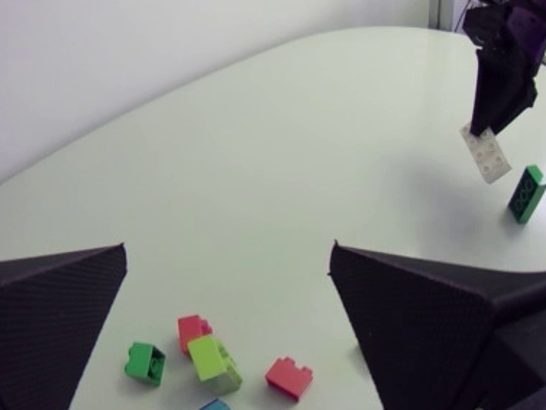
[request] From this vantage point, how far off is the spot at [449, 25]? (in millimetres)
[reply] 717 millimetres
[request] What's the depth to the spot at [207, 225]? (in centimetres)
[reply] 36.8 centimetres
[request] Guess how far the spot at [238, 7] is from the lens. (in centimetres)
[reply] 59.6 centimetres
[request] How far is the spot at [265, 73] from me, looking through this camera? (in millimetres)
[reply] 608 millimetres
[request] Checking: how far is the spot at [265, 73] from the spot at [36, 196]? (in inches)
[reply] 18.8 inches
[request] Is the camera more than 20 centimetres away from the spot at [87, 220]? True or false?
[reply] true
